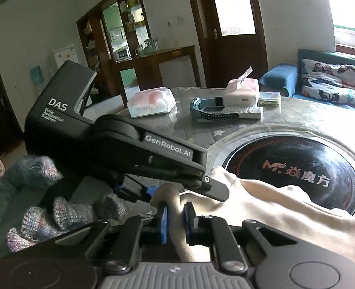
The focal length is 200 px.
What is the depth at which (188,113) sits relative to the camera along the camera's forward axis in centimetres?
53.7

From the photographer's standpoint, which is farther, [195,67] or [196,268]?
[195,67]

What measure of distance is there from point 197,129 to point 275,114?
0.655 feet

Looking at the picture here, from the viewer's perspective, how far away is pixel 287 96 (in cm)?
116.2

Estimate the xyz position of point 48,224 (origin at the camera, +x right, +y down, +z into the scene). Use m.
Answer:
(-0.084, 0.051, 0.103)

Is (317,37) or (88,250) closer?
(88,250)

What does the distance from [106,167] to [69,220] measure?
0.160 ft

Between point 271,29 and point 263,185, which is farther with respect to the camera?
point 271,29

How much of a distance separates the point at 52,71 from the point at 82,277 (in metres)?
4.544

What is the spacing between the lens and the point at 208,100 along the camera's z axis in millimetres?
518

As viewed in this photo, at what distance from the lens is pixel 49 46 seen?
10.755 ft

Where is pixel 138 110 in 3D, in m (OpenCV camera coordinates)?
(-0.115, -0.099, 0.575)

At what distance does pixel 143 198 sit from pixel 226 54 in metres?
2.554

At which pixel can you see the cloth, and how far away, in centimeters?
(296,214), 17.5 centimeters

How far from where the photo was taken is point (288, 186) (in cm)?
23.7

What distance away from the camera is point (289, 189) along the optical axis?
0.231 metres

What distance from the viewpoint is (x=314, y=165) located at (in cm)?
26.9

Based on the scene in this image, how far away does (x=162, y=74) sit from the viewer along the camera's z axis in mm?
2707
